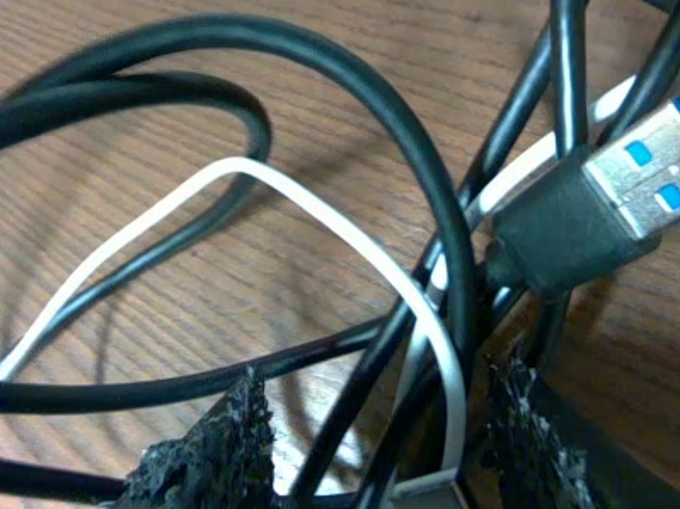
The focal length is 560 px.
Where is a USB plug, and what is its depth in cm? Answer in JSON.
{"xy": [585, 218], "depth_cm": 7.8}
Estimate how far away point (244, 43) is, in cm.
7.7
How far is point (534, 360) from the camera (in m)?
0.10
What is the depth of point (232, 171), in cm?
14.0
